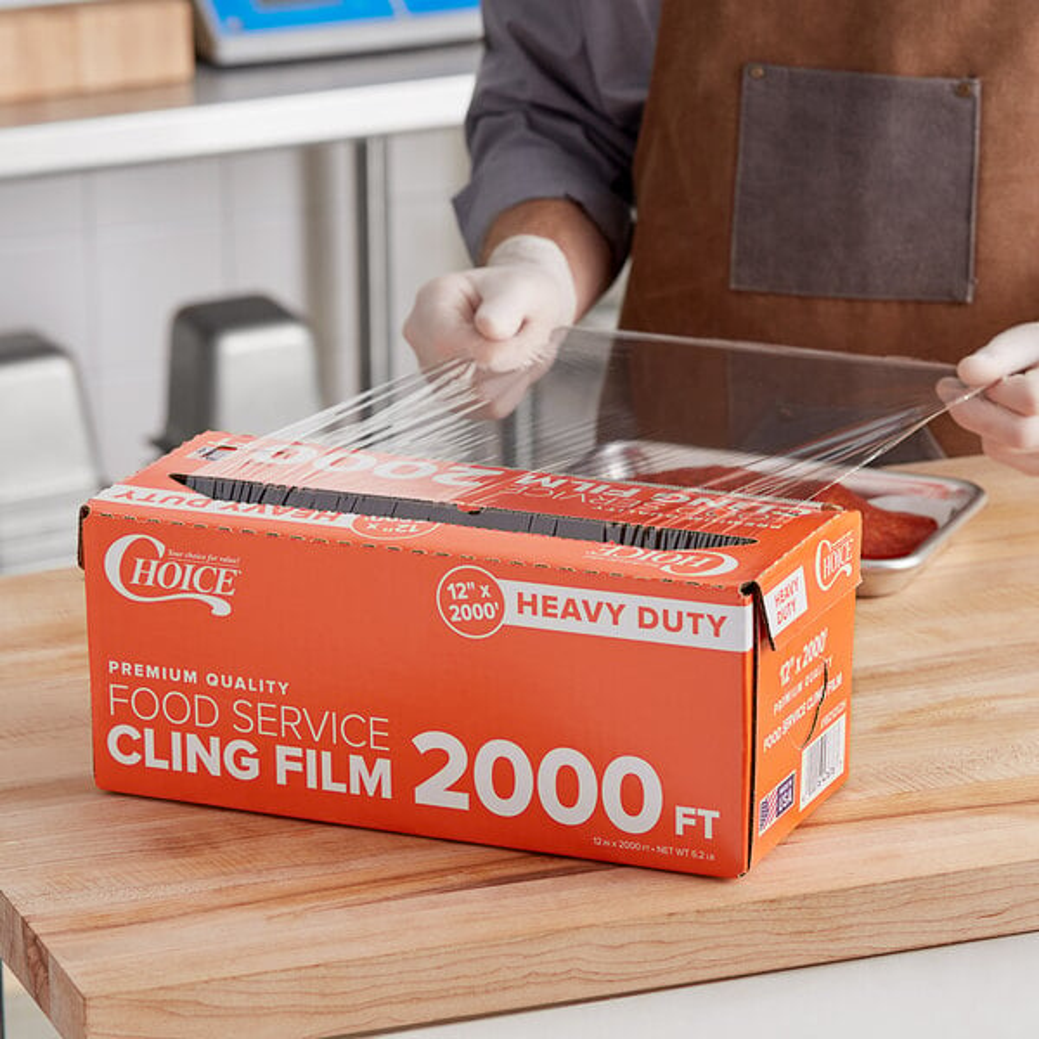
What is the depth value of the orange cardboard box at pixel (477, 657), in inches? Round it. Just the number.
56
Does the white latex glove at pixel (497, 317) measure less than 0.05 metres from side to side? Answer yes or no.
No.
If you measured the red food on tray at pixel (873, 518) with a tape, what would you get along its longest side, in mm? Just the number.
168
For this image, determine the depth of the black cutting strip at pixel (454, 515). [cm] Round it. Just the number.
145
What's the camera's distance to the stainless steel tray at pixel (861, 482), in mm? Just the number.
1856
